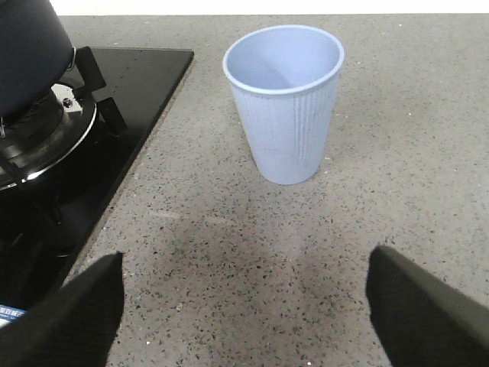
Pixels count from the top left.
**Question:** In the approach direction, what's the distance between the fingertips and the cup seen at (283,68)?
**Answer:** Roughly 211 mm.

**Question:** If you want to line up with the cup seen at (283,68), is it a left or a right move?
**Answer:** I'd say right.

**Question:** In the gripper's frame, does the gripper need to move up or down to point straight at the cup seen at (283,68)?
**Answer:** It's up.

